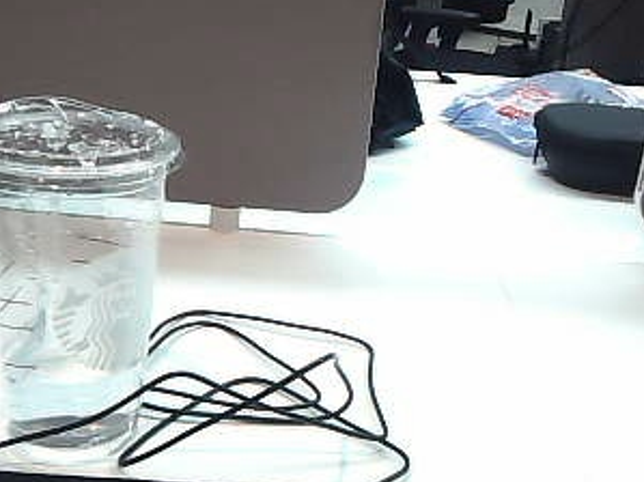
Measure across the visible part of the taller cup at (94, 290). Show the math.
Actual span ≈ 14.0 cm
Opposite edges: (58, 98), (116, 400)
Apparent span = √((116 - 58)² + (400 - 98)²) = 308 px
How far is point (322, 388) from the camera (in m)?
0.53
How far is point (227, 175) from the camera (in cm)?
72.2
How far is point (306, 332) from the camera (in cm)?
59.1
